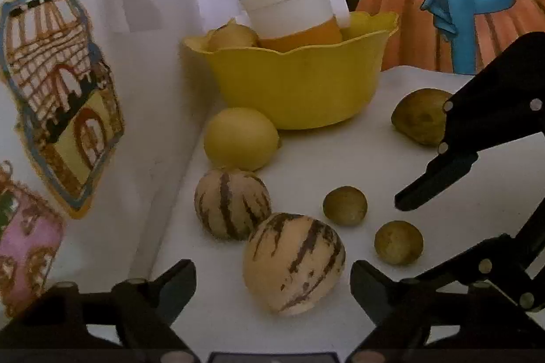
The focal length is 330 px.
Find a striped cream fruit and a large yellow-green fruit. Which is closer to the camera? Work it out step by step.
Striped cream fruit: pixel (295, 255), depth ≈ 14.5 cm
Large yellow-green fruit: pixel (242, 138), depth ≈ 25.1 cm
Comparison: 14.5 < 25.1
Closer to the camera: striped cream fruit
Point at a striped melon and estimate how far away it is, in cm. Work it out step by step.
Location: (231, 200)
Edges: (194, 203), (270, 205)
Size in the image = √((270 - 194)² + (205 - 203)²) = 76 px
True size ≈ 4.9 cm
Depth = focal length · true size / size in the image = 330 · 4.9 / 76 = 21.3 cm
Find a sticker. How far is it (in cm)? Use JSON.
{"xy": [56, 73], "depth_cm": 11.8}
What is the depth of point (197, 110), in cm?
32.6
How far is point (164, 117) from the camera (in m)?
0.243
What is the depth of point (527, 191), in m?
0.208
